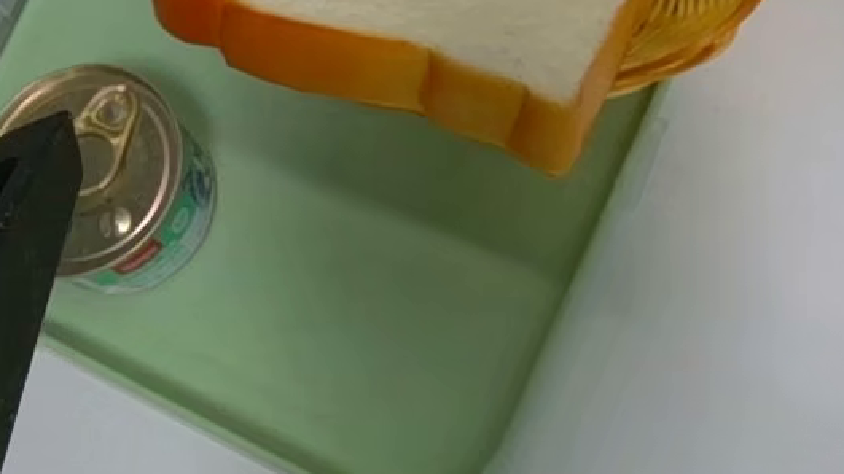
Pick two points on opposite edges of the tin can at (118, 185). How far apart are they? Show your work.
Real span ≈ 7.1 cm
Edge pixels: (60, 72), (166, 279)
Span in pixels = √((166 − 60)² + (279 − 72)²) = 233 px
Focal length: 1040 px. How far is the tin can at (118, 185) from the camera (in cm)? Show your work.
Depth = focal length × real span ÷ span in pixels = 1040 × 7.1 ÷ 233 = 31.7 cm
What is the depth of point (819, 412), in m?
0.28
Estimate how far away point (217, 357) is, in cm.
31.5
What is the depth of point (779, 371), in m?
0.28
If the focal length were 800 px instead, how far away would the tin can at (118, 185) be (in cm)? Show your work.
Depth = focal length × real span ÷ span in pixels = 800 × 7.1 ÷ 233 = 24.4 cm
